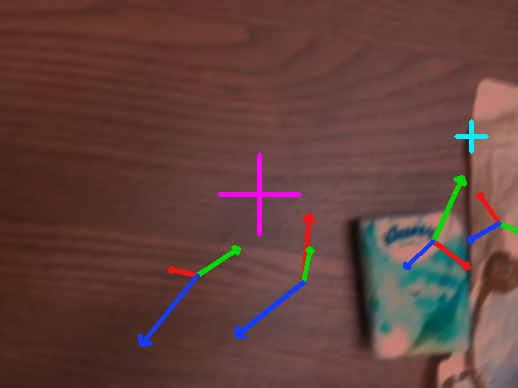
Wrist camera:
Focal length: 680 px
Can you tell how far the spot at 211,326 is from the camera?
37.5cm.

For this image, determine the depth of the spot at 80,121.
37.5cm.

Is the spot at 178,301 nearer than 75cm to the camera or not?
Yes.

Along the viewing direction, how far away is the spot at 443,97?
39.8cm.

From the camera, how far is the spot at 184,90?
38.2cm.

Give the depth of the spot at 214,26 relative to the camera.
38.7cm.

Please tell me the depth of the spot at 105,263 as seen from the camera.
37.1cm.

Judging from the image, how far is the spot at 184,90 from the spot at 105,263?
10.5cm.

